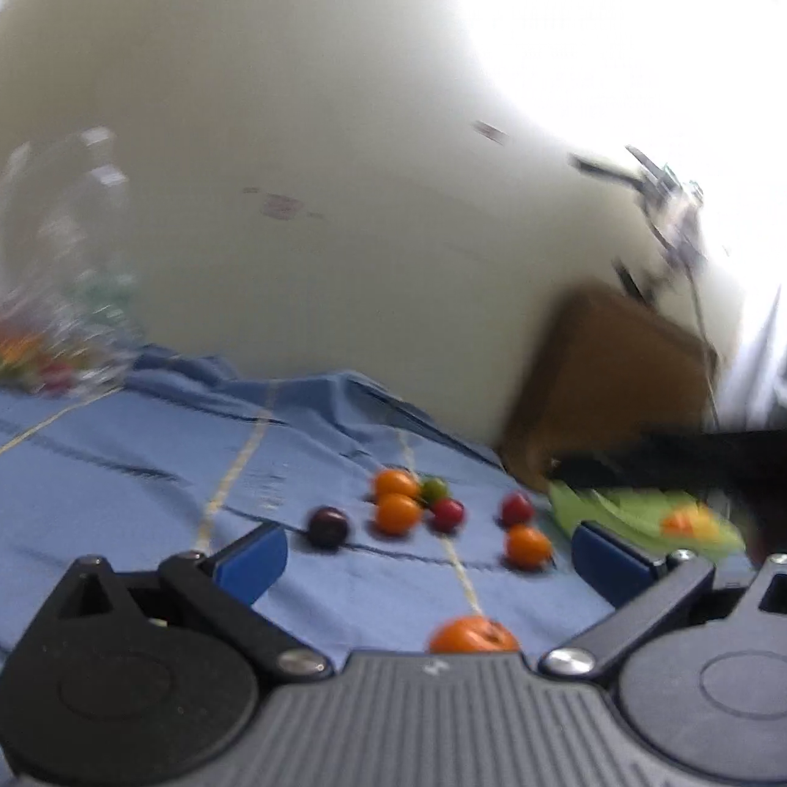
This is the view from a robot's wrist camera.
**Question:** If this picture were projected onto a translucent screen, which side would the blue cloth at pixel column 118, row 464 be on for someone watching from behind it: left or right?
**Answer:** right

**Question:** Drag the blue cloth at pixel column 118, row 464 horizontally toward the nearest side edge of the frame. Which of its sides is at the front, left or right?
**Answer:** left

